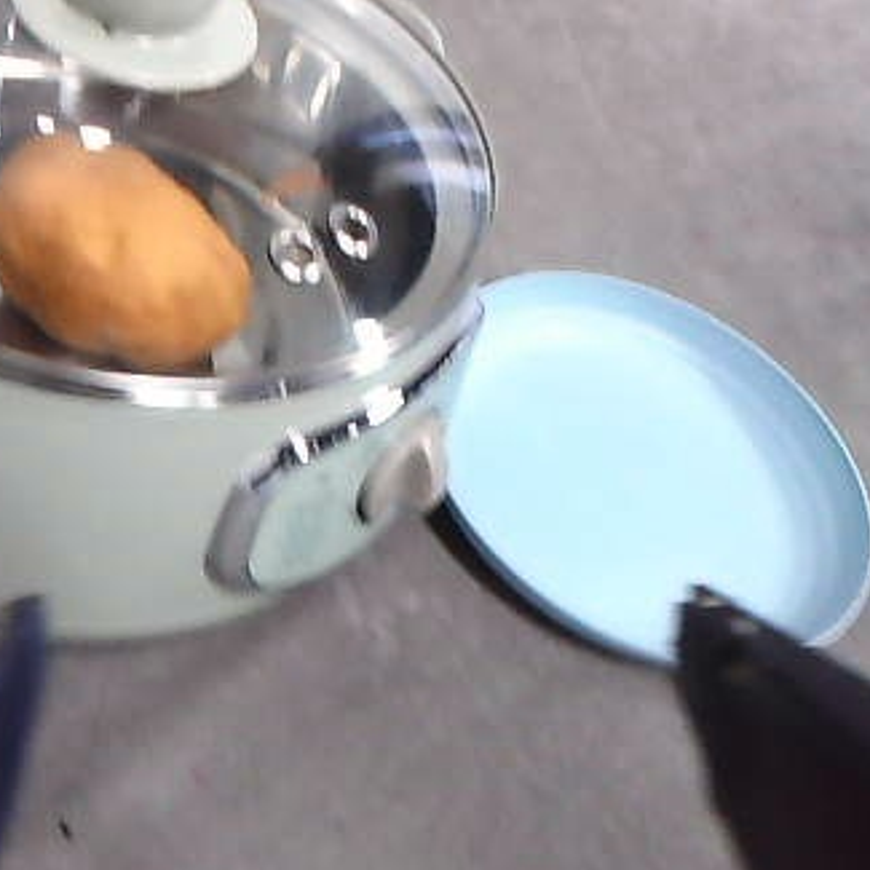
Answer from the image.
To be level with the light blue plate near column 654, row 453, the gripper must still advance 37 cm.
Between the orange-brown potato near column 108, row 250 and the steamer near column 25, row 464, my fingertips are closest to the steamer.
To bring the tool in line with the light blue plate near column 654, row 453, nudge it right.
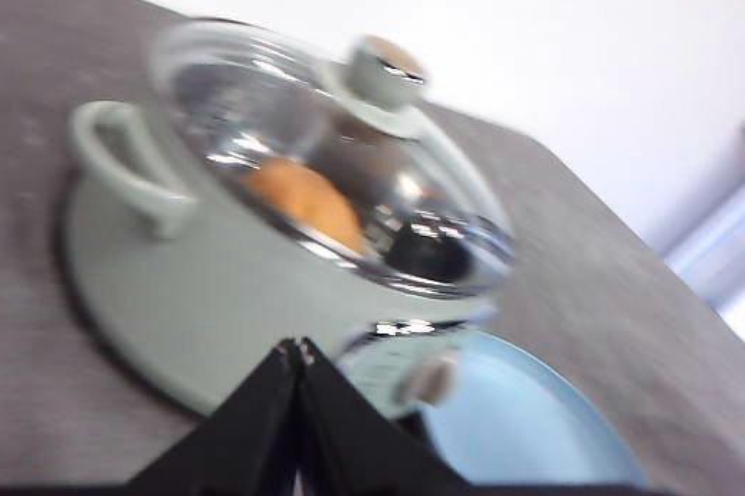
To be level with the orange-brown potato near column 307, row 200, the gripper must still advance 24 cm.
